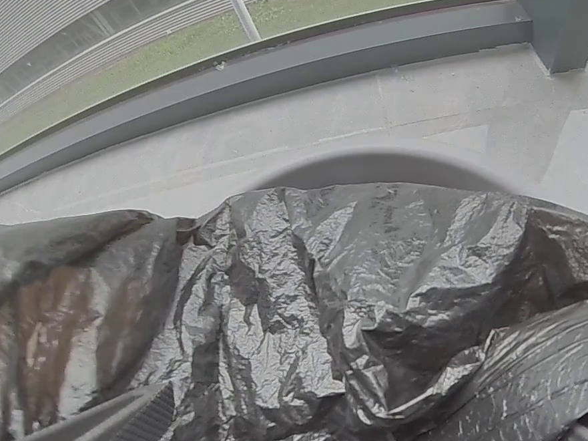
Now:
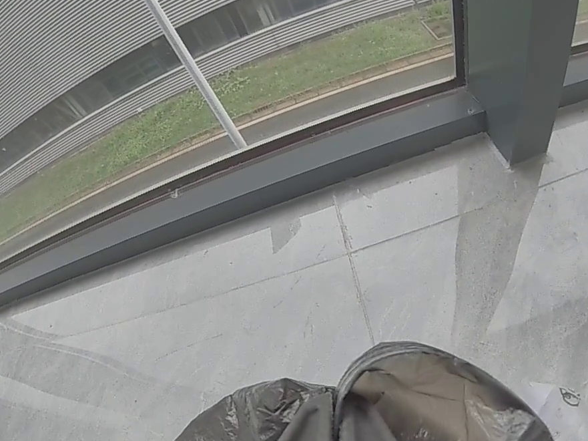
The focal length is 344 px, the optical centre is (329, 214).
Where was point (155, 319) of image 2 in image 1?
[187, 180]
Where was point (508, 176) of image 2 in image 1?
[548, 82]
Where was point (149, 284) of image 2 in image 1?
[184, 149]
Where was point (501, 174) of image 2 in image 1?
[541, 80]
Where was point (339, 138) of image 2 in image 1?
[388, 27]
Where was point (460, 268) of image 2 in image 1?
[495, 150]
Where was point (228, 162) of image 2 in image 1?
[274, 41]
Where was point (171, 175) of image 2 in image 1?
[218, 49]
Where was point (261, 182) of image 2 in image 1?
[308, 58]
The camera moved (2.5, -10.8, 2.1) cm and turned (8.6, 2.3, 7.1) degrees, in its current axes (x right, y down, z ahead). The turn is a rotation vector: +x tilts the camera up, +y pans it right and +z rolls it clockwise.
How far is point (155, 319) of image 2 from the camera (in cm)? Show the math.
In image 1: (187, 180)
Lens distortion: too large to triangulate
Estimated depth ≈ 48.0 cm
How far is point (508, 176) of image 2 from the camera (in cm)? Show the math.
In image 1: (548, 82)
Lens distortion: too large to triangulate
Estimated depth ≈ 45.3 cm
